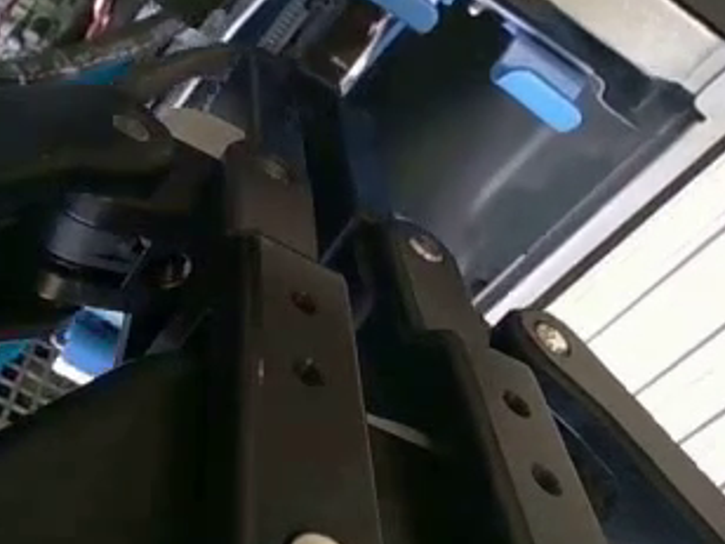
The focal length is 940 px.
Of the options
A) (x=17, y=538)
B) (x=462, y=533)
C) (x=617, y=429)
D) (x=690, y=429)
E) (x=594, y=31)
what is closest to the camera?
(x=17, y=538)

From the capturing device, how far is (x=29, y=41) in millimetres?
298

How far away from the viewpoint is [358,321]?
0.412 feet

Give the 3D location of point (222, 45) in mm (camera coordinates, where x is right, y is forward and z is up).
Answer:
(-24, 156, 39)

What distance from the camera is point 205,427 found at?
8.4cm

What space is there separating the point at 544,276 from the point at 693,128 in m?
0.038

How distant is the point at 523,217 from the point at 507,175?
18 millimetres

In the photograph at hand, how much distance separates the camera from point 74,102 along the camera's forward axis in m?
0.107

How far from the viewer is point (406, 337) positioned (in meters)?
0.114

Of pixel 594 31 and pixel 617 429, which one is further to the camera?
pixel 594 31

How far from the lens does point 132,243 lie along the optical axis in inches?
4.32

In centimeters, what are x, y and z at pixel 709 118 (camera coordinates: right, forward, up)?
(5.5, 15.4, 2.5)

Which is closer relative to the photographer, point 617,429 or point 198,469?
point 198,469

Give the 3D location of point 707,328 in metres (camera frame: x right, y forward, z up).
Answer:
(0.140, 0.405, -0.022)

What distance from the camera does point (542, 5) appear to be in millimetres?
154

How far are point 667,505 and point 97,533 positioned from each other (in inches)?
2.54

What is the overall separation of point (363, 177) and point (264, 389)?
6.6 centimetres

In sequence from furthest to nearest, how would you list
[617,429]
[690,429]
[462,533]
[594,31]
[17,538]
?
[690,429]
[594,31]
[617,429]
[462,533]
[17,538]

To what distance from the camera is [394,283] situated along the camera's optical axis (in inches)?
4.83

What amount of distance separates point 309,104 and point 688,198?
245mm

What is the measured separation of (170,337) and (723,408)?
376mm

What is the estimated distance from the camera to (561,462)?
96mm

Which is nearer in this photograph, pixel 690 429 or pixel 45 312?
pixel 45 312
